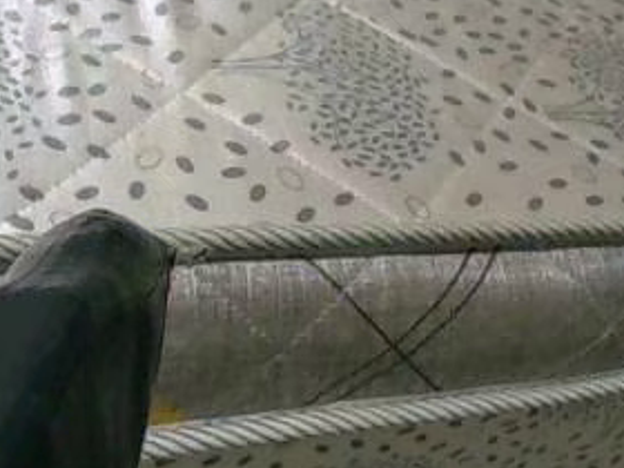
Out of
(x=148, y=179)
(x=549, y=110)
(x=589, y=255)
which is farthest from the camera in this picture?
(x=549, y=110)

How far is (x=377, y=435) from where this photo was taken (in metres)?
0.35

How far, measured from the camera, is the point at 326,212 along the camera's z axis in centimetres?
32.1

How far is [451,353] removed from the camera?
0.34 metres

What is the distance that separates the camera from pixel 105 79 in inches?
13.24

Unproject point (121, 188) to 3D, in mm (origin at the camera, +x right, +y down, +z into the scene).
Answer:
(-63, -15, 303)

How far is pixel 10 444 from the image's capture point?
6.2 centimetres

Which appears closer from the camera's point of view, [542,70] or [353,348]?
[353,348]

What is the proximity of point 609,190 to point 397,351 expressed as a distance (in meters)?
0.12

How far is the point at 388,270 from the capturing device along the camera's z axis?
1.042ft

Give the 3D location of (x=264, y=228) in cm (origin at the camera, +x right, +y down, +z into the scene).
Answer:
(-1.6, -0.2, 30.8)

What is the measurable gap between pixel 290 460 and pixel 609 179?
17.6cm

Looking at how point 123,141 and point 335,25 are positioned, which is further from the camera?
point 335,25

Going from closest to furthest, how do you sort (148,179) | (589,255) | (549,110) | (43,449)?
1. (43,449)
2. (148,179)
3. (589,255)
4. (549,110)

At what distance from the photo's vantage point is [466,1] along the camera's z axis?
1.434ft

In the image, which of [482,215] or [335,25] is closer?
[482,215]

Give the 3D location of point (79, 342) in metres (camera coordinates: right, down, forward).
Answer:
(-0.018, 0.008, 0.072)

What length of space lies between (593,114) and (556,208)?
0.07 m

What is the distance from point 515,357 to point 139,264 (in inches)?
10.91

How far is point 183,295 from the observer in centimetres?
29.1

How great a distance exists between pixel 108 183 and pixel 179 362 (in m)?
0.06

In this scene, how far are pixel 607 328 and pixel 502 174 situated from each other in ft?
0.25

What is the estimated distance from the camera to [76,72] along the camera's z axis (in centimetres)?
33.5
